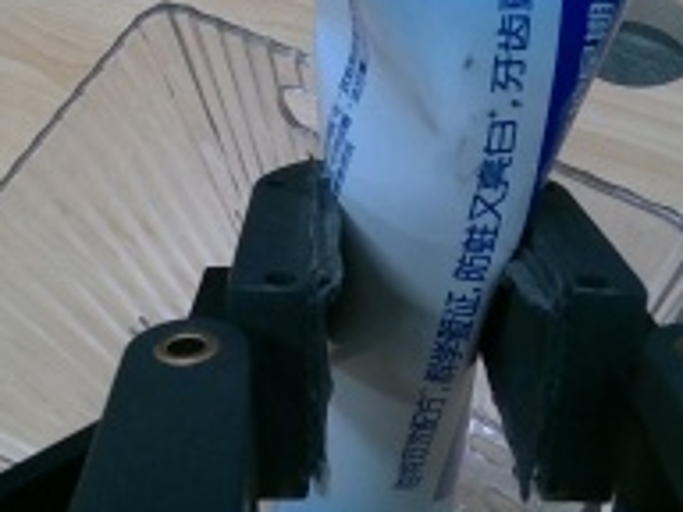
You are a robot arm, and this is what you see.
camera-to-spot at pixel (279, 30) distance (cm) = 30
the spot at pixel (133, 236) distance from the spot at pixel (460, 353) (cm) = 10
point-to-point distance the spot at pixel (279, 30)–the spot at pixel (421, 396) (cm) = 24
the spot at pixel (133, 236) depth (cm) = 17
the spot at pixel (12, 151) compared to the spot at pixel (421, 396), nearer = spot at pixel (421, 396)
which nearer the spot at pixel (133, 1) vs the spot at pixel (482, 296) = spot at pixel (482, 296)
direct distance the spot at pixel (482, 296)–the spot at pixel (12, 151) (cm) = 25
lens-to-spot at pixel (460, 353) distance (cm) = 9
